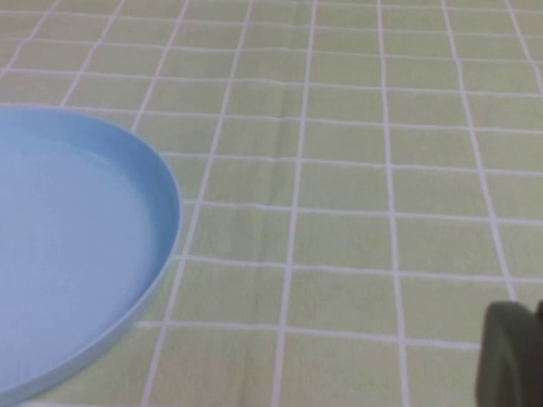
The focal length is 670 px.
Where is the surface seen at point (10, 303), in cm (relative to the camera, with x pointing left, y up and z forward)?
(11.4, -4.4, 29.9)

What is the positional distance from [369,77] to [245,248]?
7.07 inches

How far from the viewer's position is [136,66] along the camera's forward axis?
0.461 meters

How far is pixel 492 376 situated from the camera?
0.112 meters

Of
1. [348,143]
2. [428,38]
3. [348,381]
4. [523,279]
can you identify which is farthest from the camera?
[428,38]

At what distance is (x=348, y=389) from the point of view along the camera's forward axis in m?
0.267

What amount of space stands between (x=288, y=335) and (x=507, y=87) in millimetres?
249

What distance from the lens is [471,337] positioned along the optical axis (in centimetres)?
28.7

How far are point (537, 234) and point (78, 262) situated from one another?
0.732 feet

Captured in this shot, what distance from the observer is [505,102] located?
16.83 inches

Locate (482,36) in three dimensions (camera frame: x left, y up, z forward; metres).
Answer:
(-0.152, 0.120, 0.494)

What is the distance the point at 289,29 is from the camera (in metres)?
0.502

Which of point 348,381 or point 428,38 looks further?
point 428,38

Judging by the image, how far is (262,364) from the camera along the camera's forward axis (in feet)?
0.905

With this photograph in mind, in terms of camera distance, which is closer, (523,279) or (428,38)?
(523,279)

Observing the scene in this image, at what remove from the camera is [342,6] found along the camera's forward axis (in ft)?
1.747

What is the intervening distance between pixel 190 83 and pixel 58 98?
3.25 inches

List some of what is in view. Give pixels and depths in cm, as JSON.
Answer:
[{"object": "light blue plate", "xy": [37, 248], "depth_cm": 32.4}]
